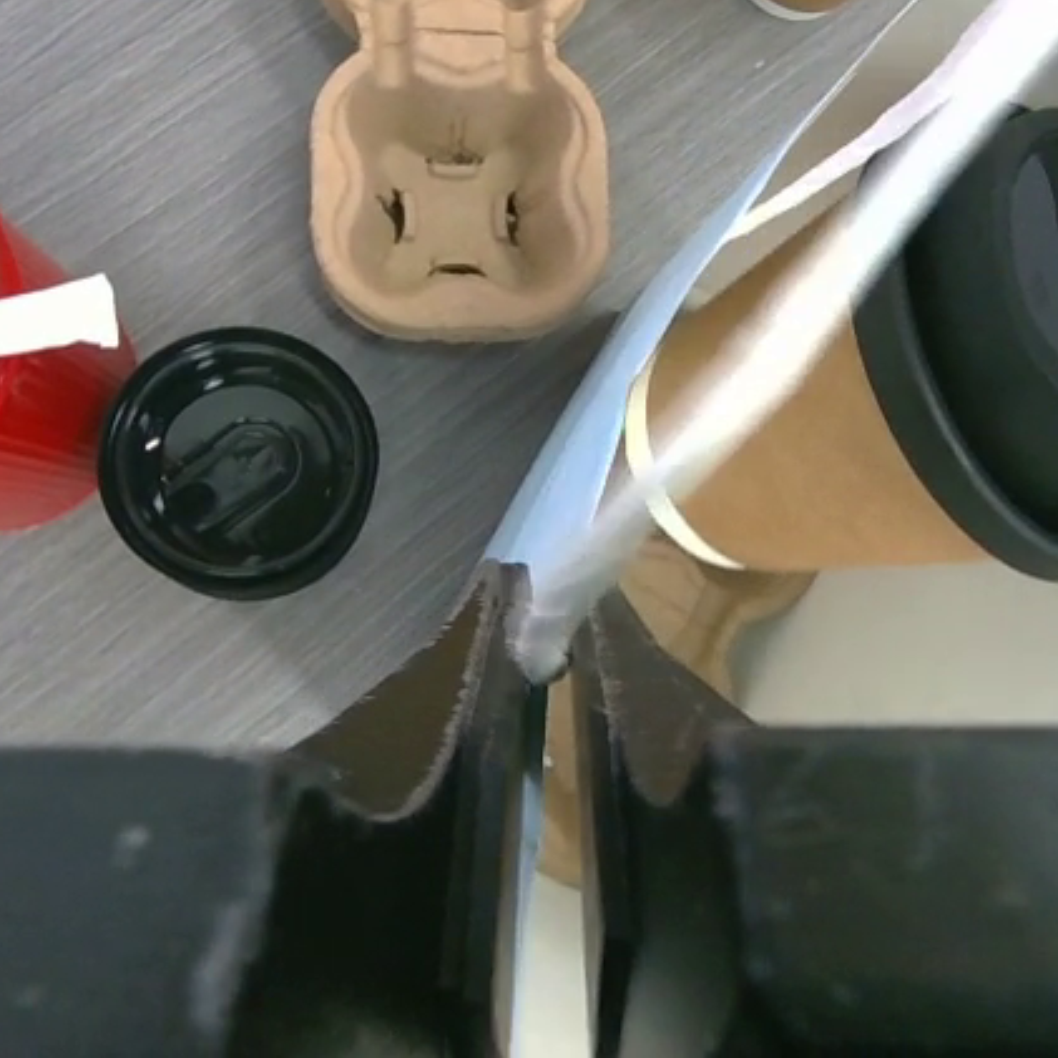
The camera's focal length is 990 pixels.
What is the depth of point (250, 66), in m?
0.400
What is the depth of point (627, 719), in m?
0.085
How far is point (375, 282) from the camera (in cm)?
35.3
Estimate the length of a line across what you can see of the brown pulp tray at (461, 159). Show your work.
Real size ≈ 9.5 cm
Opposite edges: (317, 98), (585, 91)
Size in the image = √((585 - 317)² + (98 - 91)²) = 268 px
